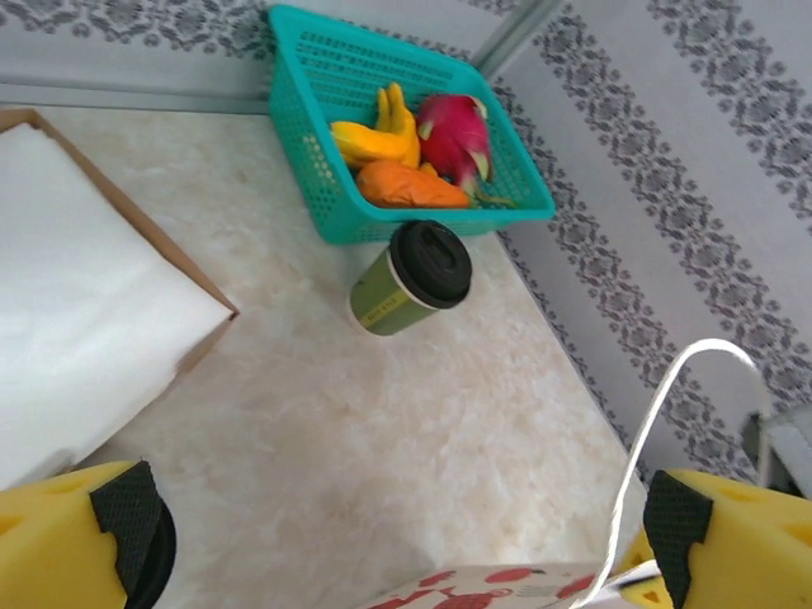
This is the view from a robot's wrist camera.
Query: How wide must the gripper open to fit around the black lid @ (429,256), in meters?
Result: About 0.083 meters.
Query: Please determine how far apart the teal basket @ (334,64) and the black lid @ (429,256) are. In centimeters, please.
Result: Close to 30.2 centimeters.
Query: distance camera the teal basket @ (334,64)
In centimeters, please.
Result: 58.3 centimeters.
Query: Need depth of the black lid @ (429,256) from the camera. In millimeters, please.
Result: Close to 434 millimeters.
